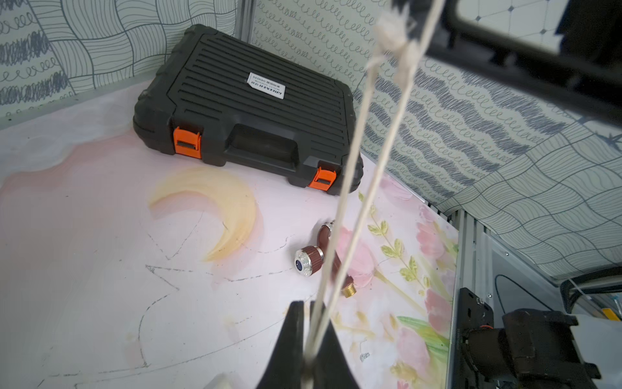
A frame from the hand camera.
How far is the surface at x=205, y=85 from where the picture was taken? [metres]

0.360

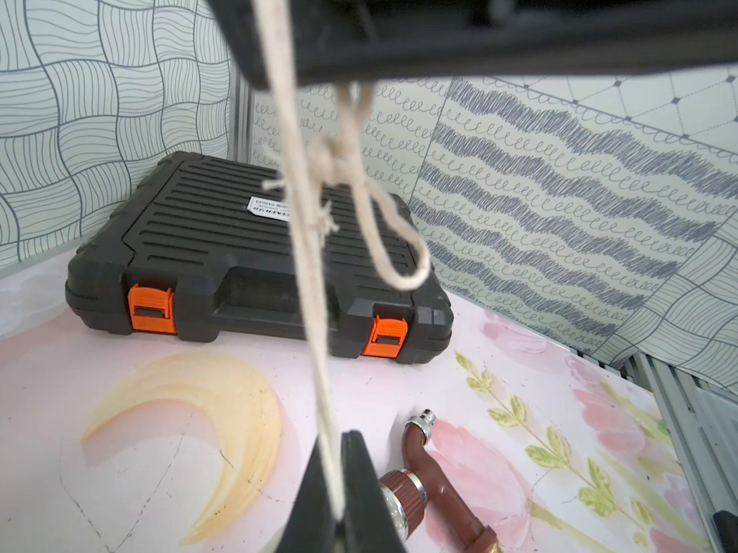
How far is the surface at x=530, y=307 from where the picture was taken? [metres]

0.572

